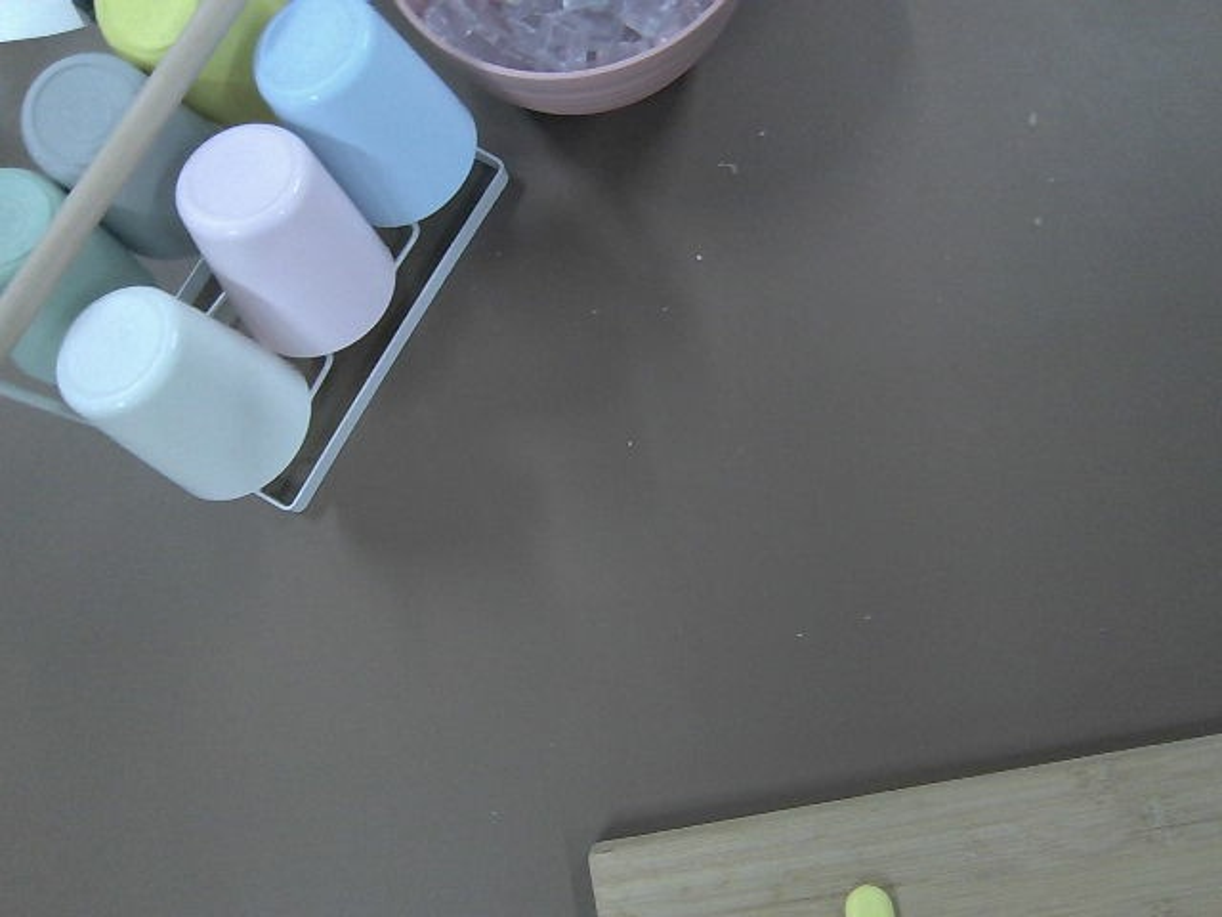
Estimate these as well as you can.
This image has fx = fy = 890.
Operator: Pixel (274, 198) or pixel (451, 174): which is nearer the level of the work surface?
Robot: Pixel (451, 174).
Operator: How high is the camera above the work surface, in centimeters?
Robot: 47.5 cm.
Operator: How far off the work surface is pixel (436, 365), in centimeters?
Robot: 0.0 cm.
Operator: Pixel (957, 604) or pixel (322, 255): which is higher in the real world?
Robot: Pixel (322, 255).
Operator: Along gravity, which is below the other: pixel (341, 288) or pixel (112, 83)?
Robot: Pixel (341, 288).
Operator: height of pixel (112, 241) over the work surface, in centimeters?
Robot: 13.1 cm.
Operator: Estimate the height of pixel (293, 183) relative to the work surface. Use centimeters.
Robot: 15.9 cm.
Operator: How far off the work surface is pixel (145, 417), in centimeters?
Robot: 15.7 cm.
